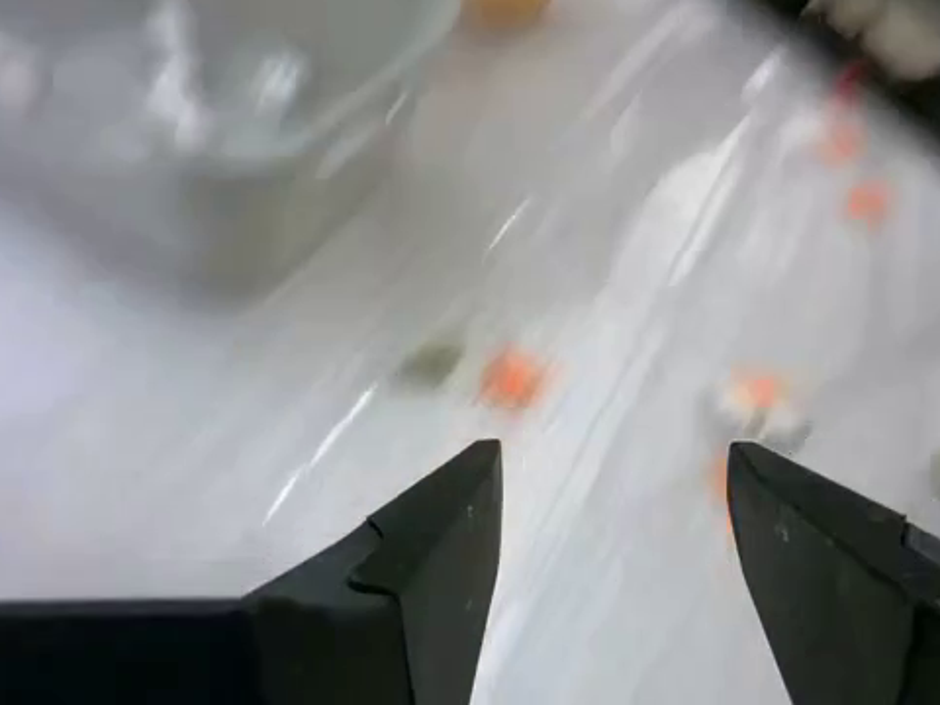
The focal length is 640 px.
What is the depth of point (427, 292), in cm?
27.0
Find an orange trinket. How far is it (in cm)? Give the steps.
Position in the image: (512, 376)
Endpoints: (484, 370), (542, 389)
Size in the image = √((542 − 484)² + (389 − 370)²) = 61 px
True size ≈ 2.6 cm
Depth = focal length × true size / size in the image = 640 × 2.6 / 61 = 27.3 cm
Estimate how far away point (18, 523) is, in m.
0.18
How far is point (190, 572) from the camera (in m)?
0.19
